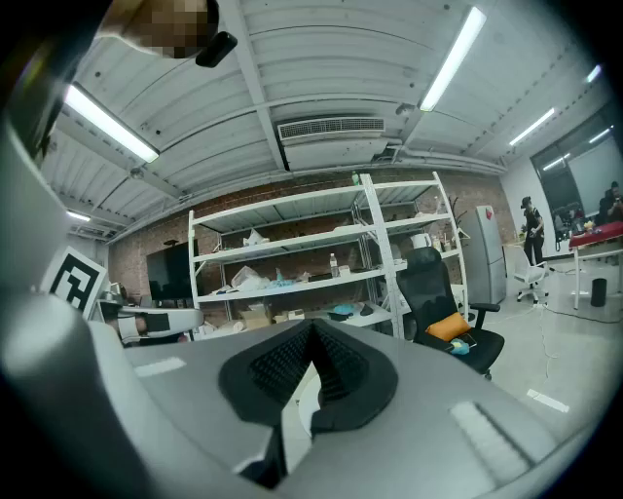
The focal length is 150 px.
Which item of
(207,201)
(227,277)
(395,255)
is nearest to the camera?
(395,255)

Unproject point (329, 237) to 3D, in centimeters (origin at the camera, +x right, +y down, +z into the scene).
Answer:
(13.8, -8.4, 127.0)

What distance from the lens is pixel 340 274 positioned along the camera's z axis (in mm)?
1292

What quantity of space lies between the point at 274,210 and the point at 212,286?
1454mm

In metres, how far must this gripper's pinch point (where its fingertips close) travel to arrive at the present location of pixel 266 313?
1.326

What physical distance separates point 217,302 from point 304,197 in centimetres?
187.3

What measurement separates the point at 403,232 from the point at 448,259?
868 millimetres

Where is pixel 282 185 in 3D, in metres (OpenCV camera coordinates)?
(-0.459, -0.911, 2.063)

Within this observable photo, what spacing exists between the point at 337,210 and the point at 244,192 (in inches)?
56.48

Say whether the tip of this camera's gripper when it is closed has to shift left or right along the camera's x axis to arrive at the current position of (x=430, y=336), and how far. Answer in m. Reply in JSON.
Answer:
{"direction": "right", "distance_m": 0.653}

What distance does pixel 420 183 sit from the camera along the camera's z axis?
4.347 ft

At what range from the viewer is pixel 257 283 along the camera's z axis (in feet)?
4.520

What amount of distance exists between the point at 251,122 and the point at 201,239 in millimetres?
1826

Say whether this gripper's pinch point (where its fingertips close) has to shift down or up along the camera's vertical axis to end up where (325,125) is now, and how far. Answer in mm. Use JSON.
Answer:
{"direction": "up", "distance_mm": 1389}

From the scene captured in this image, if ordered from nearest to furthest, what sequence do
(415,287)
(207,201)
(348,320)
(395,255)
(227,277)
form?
(415,287)
(348,320)
(395,255)
(227,277)
(207,201)

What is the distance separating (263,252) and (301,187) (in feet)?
3.597

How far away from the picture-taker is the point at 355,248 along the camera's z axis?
6.195 feet

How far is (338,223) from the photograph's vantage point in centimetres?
191.7

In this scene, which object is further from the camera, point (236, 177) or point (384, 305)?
point (236, 177)

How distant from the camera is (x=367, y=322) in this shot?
1.154 m

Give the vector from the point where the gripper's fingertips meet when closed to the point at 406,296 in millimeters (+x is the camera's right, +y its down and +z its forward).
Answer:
(657, 297, 794)

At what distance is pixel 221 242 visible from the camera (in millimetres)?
1902

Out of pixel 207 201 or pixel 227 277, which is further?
pixel 207 201

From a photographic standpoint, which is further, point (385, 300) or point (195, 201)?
point (195, 201)

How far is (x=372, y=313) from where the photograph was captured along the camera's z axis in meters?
1.269

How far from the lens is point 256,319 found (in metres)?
1.229

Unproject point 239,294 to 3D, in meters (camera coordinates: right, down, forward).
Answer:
(-0.668, 0.435, 1.214)
